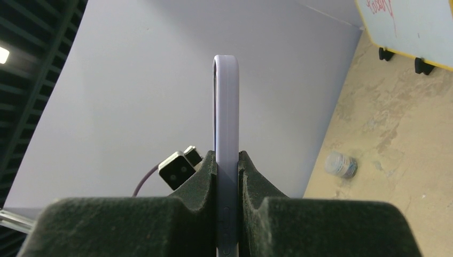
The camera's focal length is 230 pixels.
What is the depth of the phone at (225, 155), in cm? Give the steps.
Physical size ≈ 1.1 cm
Edges: (216, 156), (238, 155)
Size in the image = √((238 - 216)² + (156 - 155)²) = 22 px
Depth = focal length × physical size / size in the image = 230 × 1.1 / 22 = 11.5 cm
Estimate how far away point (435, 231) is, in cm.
33.3
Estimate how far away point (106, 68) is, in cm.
77.5
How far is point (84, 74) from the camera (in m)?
0.772
